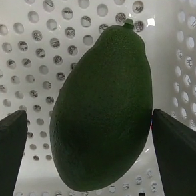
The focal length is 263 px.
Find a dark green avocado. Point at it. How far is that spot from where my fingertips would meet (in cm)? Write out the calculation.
Where the fingertips would meet: at (89, 117), depth ≈ 14.9 cm
Dark green avocado: at (103, 109), depth ≈ 12.7 cm
Forward = object depth - fingertip depth = 12.7 - 14.9 = -2.2 cm
Right of the fingertips ≈ 0.7 cm
Down from the fingertips ≈ -0.7 cm
Distance = √(forward² + right² + down²) = √((-2.2)² + 0.7² + (-0.7)²) = 2.4 cm
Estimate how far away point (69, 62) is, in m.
0.174
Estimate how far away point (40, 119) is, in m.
0.199
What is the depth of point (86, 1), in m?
0.158
